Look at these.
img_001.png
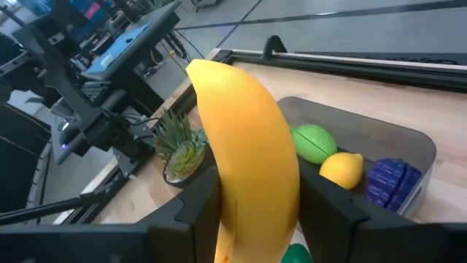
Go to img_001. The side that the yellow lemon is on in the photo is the right.
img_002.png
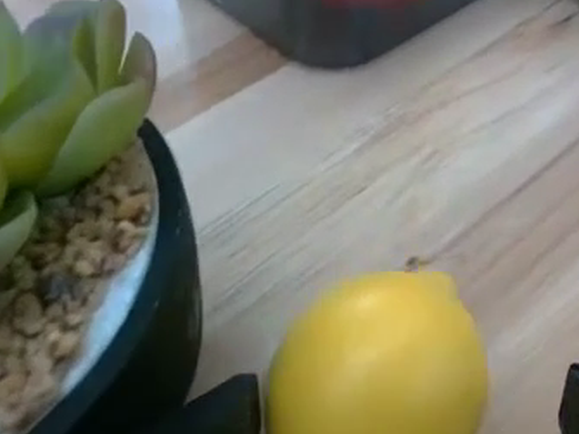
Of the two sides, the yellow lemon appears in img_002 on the right.
